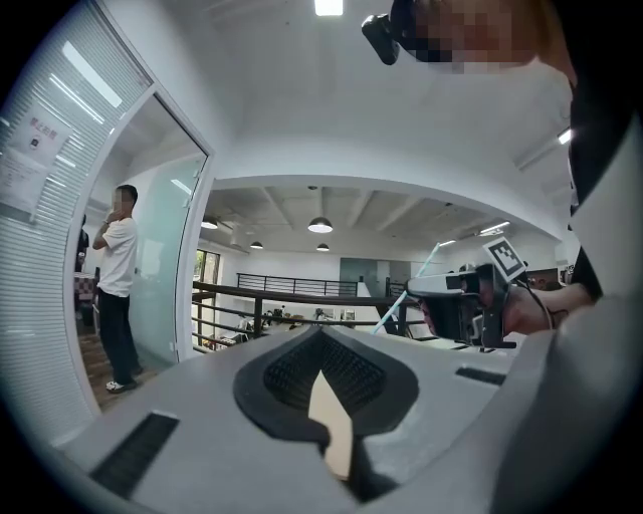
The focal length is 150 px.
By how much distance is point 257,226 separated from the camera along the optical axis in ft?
20.59

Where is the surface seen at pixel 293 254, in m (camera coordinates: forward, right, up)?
(6.942, -1.268, 0.010)

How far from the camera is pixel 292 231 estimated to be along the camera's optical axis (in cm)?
690.3

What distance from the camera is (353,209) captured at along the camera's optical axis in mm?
5327

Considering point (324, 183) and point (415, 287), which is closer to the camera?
point (415, 287)

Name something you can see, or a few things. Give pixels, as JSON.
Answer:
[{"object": "straw", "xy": [425, 265]}]

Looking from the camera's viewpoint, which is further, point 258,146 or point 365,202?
point 365,202

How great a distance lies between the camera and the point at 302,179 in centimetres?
142.8

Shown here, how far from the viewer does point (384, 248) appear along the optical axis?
6829 millimetres

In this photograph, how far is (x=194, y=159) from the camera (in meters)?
1.11

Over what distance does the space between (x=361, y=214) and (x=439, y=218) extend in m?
3.03

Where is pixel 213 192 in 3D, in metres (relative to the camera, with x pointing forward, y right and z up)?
(3.488, -2.970, 1.729)

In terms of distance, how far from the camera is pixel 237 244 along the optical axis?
4.12 m

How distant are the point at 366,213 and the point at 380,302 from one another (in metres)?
4.78

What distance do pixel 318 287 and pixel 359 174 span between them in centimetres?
594.6

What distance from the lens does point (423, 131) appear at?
1.46m

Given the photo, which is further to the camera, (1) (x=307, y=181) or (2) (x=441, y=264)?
(2) (x=441, y=264)

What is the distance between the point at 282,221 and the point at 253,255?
7.959 feet
